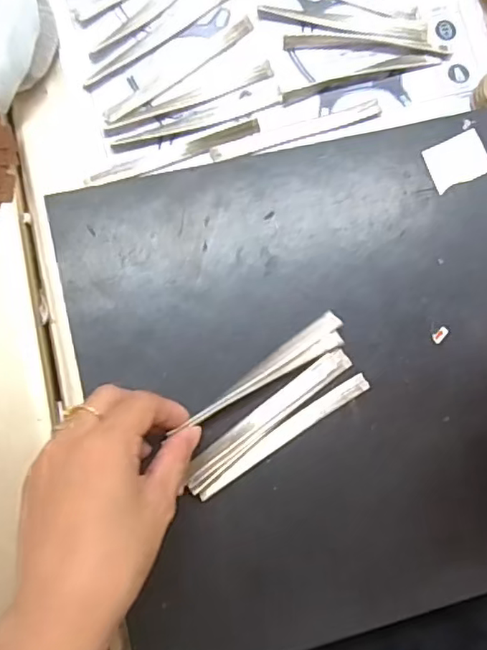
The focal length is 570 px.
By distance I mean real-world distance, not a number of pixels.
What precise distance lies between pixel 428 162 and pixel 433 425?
0.570 ft

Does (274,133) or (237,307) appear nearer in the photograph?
(237,307)

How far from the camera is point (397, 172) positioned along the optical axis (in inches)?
14.84

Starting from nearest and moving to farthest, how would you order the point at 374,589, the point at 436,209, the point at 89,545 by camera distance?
the point at 89,545 → the point at 374,589 → the point at 436,209

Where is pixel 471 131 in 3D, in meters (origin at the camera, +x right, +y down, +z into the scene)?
(0.154, -0.131, 0.378)

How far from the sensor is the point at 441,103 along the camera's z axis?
40.5 cm

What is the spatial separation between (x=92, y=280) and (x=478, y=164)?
26.3 cm

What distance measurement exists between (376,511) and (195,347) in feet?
0.491

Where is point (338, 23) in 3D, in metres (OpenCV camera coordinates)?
(0.069, -0.214, 0.409)

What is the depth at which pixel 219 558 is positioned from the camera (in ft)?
1.108

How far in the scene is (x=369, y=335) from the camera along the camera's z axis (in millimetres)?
356

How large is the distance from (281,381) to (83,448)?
126mm

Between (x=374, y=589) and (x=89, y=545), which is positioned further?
(x=374, y=589)

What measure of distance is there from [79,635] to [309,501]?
0.148 metres

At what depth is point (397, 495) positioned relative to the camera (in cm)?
34.3

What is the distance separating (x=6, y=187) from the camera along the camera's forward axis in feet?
1.271

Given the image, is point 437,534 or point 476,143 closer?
point 437,534

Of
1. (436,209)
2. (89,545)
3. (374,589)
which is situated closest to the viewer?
(89,545)

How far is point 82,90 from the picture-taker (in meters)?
0.401

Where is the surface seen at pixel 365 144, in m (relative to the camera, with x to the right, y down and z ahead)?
(0.082, -0.120, 0.379)

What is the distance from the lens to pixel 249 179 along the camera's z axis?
0.372 m

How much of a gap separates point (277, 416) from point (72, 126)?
234mm

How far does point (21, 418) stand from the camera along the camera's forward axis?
1.211 feet
